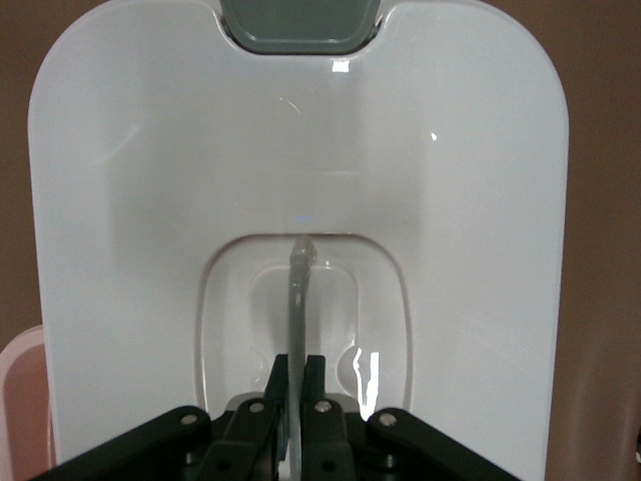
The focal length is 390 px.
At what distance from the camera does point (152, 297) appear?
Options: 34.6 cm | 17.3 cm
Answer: 17.3 cm
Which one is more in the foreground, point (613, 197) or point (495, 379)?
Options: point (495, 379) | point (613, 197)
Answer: point (495, 379)
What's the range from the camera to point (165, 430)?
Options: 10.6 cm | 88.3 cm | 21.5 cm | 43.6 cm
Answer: 10.6 cm
